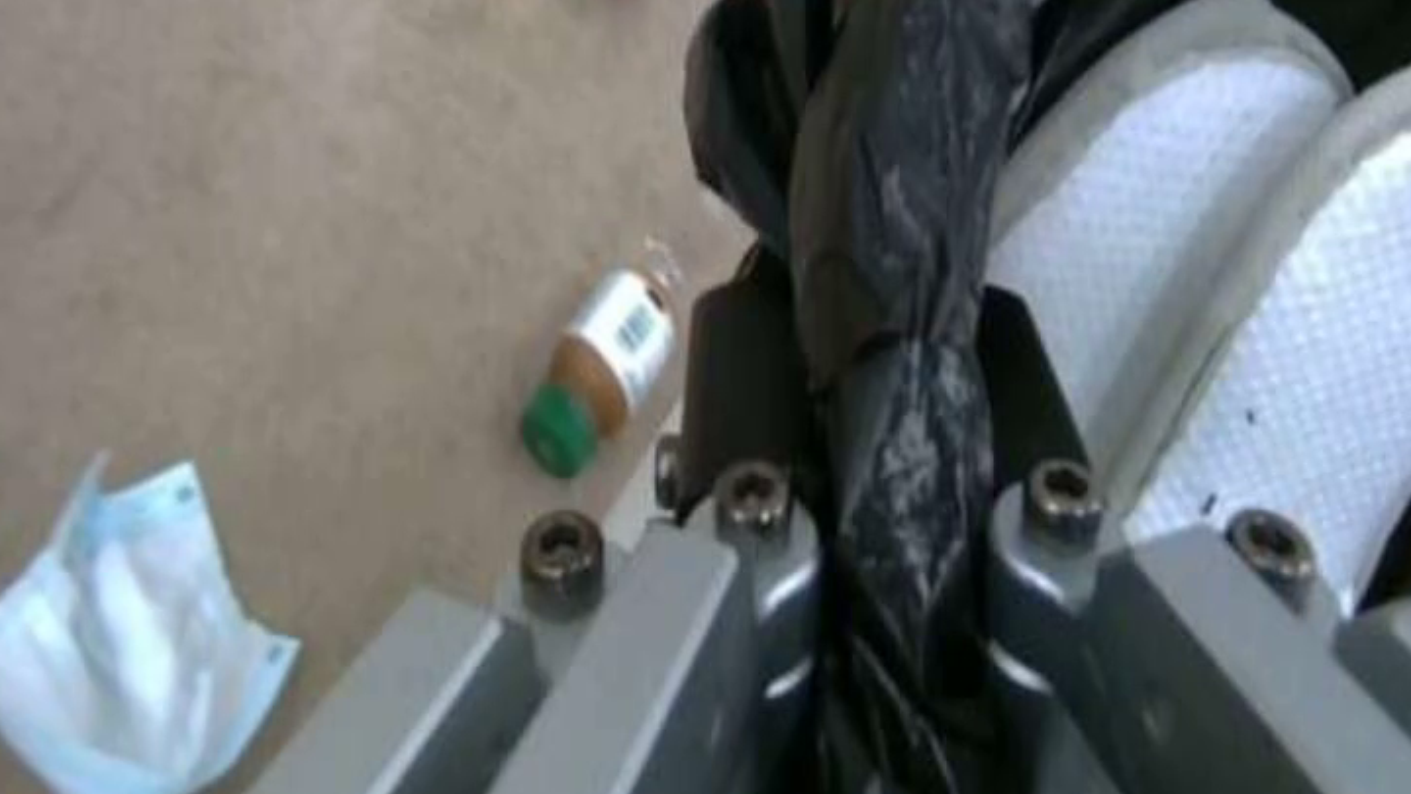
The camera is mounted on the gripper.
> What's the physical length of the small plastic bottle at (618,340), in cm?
14.7 cm
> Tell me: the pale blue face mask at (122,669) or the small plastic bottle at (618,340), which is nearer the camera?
The pale blue face mask
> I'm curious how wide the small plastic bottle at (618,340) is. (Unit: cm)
5.4 cm
